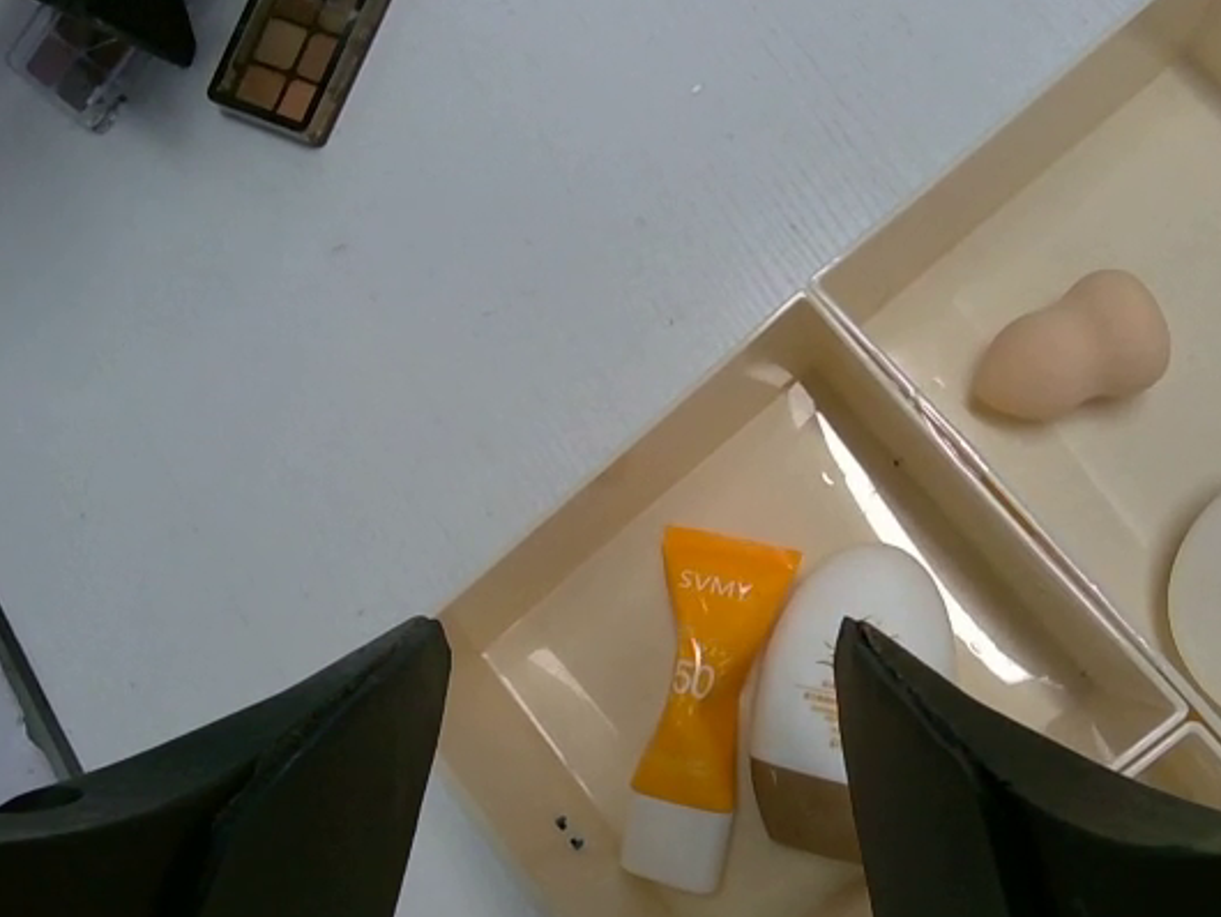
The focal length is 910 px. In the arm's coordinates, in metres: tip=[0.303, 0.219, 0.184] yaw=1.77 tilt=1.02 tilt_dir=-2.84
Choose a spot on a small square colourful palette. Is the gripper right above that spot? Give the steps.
Small square colourful palette: pixel (305, 31)
Spot straight below the gripper: (731, 648)
Offset right in the image ≈ -0.174 m
Offset up in the image ≈ 0.245 m
Image right, in the arm's axes = (cos(yaw), sin(yaw)) = (cos(1.77), sin(1.77)) = (-0.198, 0.980)
Image up, in the arm's axes = (-sin(yaw), cos(yaw)) = (-0.980, -0.198)
Move = offset right × image right + offset up × image up = -0.174 × (-0.198, 0.980) + 0.245 × (-0.980, -0.198) = (-0.206, -0.219) m
Target = tip + move = (0.303, 0.219) + (-0.206, -0.219) = (0.097, 0.000) m
Length of the move = √((-0.206)² + (-0.219)²) = 0.301 m
Lined up (within 0.02 m)? 0.301 ≥ 0.02, so no
